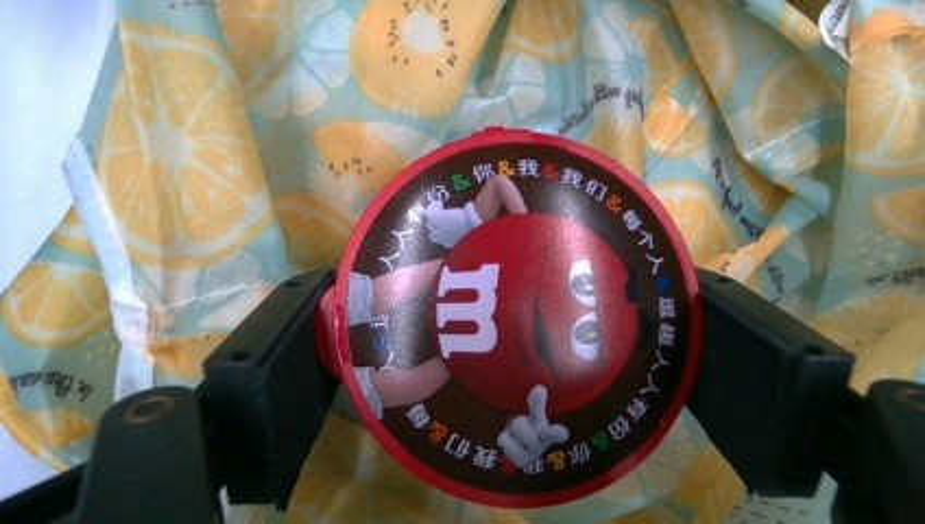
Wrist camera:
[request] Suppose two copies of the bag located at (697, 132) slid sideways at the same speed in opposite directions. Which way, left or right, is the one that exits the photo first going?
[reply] right
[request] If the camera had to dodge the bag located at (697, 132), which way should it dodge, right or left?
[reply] left
